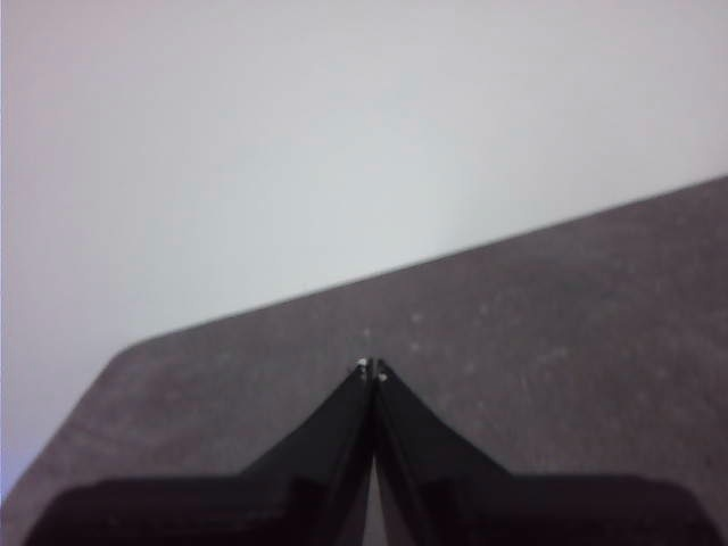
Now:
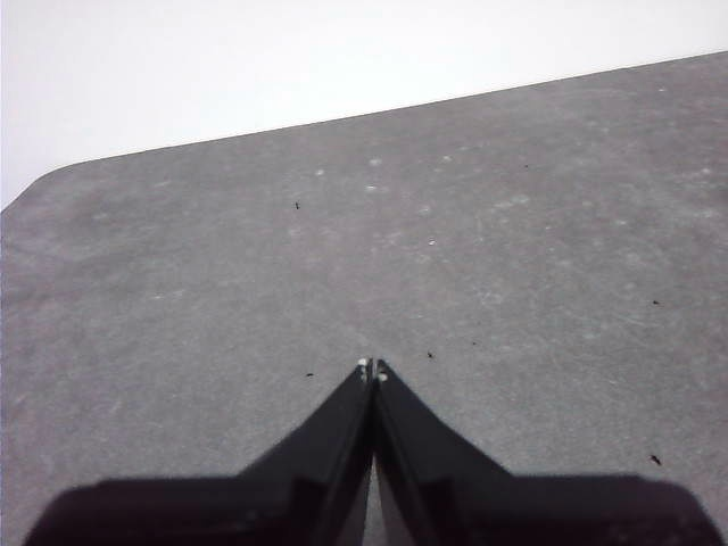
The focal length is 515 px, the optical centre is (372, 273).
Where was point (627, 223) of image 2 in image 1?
[667, 372]
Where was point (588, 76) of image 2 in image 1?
[607, 212]
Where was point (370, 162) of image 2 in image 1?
[412, 318]
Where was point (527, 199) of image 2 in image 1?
[567, 351]
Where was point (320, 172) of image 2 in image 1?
[366, 332]
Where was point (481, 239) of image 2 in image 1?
[528, 399]
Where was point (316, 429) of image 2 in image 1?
on the gripper
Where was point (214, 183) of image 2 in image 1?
[271, 352]
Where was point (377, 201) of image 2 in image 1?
[423, 362]
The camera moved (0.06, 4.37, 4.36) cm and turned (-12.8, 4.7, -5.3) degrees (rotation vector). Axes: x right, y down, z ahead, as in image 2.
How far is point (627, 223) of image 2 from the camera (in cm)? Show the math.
Match in image 1: (667, 372)
Lens distortion: small
Without the rotation = (667, 372) rotated by (12.8, -4.7, 5.3) degrees = (603, 277)
Shift in y = 277 - 223 = 54 px
Pixels from centre = 277 - 273 = 4 px
Depth = (focal length * move down - pixels from centre * move ahead) / shift = (515 * 4.37 - 4 * 4.36) / 54 = (2250.55 - 17.44) / 54 = 2233.11 / 54 = 41.4 cm
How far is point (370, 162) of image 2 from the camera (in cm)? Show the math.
Match in image 1: (412, 318)
Lens distortion: small
Without the rotation = (412, 318) rotated by (12.8, -4.7, 5.3) degrees = (371, 204)
Shift in y = 204 - 162 = 42 px
Pixels from centre = 204 - 273 = -69 px
Depth = (focal length * move down - pixels from centre * move ahead) / shift = (515 * 4.37 - (-69) * 4.36) / 42 = (2250.55 - (-300.84)) / 42 = 2551.39 / 42 = 60.7 cm
